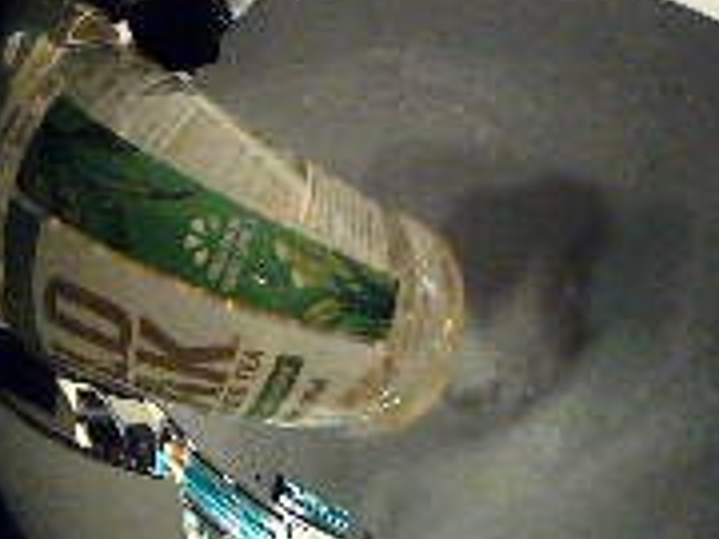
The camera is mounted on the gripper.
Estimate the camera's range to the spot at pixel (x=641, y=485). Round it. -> Its depth is about 0.17 m.
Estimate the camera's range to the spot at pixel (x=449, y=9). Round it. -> Its depth is about 0.38 m.
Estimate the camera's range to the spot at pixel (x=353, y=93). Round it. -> Its depth is about 0.39 m.
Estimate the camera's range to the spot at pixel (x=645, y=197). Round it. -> Its depth is about 0.21 m.
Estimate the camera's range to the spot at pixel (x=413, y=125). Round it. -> Its depth is about 0.34 m.
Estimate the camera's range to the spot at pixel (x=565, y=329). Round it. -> Its depth is about 0.23 m.
